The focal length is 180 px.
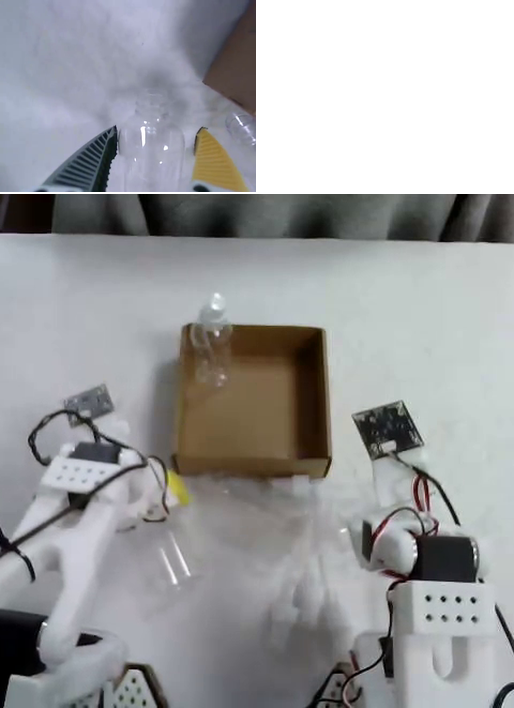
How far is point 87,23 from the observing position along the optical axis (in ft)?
0.354

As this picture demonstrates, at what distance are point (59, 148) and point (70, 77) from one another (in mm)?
59

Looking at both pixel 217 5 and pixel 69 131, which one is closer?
pixel 217 5

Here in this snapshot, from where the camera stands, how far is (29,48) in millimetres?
112

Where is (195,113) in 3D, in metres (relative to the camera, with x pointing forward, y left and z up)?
(0.134, -0.049, -0.013)

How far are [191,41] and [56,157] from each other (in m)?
0.131

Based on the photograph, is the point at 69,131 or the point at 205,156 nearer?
the point at 205,156

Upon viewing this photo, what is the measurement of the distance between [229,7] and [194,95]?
57 millimetres

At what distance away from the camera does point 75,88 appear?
12.2cm

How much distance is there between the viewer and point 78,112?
0.423 feet

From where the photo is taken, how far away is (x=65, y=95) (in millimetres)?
124

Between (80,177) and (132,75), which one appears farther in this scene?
(132,75)

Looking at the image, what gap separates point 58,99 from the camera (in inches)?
4.91

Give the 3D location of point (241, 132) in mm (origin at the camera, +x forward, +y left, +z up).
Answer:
(142, -88, -28)

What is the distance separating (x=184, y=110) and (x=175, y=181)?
6.1 centimetres

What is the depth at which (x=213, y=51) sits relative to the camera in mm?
117

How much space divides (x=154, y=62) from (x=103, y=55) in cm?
3.3

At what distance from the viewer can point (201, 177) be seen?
8.3cm

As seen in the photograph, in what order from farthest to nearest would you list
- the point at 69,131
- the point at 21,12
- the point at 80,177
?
the point at 69,131 → the point at 21,12 → the point at 80,177

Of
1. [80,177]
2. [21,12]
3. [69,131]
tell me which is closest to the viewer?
[80,177]

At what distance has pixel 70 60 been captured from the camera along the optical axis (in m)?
0.115

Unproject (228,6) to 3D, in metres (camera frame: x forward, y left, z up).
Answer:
(0.108, -0.059, 0.053)

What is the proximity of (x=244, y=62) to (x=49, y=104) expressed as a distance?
0.393ft
